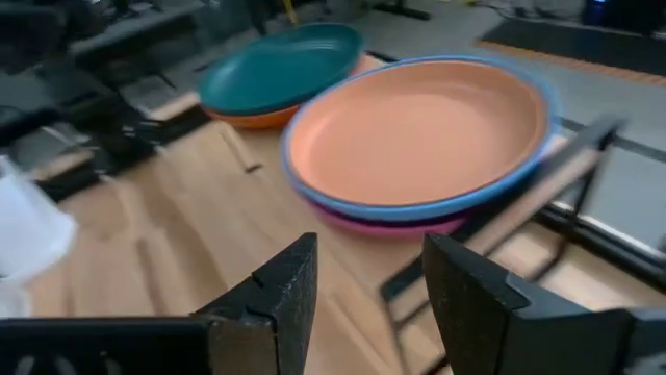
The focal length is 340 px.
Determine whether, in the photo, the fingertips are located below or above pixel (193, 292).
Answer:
The fingertips appear above pixel (193, 292) in the photo.
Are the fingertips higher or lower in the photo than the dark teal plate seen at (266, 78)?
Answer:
In the photo, the fingertips appear lower than the dark teal plate seen at (266, 78).
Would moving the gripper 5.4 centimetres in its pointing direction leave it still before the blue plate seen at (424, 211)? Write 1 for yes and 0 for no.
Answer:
1
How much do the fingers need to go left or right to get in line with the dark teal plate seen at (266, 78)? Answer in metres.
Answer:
Should be 0.097 metres left.
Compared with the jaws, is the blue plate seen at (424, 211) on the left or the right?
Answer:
Right, judging by the image.
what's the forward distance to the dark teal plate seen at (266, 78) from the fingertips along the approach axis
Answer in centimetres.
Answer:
The dark teal plate seen at (266, 78): 32.8 centimetres.
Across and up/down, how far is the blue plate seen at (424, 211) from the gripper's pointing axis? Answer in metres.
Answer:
The gripper should go 0.036 metres right and 0.022 metres down.
